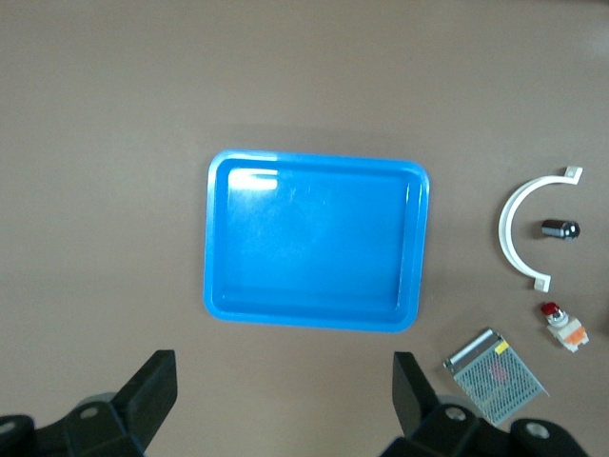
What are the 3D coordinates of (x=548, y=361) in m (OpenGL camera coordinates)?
(0.400, -0.213, -0.606)

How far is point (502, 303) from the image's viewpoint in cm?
59.8

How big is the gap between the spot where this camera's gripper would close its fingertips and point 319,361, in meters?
0.470

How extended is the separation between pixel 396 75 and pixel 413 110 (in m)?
0.060

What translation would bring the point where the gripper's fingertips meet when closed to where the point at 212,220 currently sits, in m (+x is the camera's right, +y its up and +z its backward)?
(-0.134, 0.081, -0.397)

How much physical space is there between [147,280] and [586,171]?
722mm

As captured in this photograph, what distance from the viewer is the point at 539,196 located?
58.0 centimetres

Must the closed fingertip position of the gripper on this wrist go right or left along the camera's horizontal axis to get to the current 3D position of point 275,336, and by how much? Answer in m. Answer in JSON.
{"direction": "left", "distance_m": 0.042}

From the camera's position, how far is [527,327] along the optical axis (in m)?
0.601

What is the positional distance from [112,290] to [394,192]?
48.2 centimetres

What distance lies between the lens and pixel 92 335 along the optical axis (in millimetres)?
606

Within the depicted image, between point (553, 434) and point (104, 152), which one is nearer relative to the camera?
point (553, 434)

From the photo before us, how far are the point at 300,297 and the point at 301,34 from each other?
408 mm

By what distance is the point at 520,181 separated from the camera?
578 millimetres

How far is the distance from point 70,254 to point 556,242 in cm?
78.3

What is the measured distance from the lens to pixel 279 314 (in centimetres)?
58.0

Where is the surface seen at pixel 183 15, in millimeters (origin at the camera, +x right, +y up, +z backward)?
(-189, 330, -556)

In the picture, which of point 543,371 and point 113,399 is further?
point 543,371

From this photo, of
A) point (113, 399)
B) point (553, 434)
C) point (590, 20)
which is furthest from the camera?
point (590, 20)

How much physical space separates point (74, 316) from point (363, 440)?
526mm

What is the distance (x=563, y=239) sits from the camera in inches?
23.09

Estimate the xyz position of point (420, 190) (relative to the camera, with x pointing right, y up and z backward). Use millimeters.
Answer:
(170, 63, -555)

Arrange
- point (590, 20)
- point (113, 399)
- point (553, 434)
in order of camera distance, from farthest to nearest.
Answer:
1. point (590, 20)
2. point (113, 399)
3. point (553, 434)

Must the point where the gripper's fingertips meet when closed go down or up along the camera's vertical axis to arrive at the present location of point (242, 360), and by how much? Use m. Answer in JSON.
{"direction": "down", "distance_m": 0.149}

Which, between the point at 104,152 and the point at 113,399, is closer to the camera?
the point at 113,399

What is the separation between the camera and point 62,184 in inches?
22.90

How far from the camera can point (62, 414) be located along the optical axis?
2.034ft
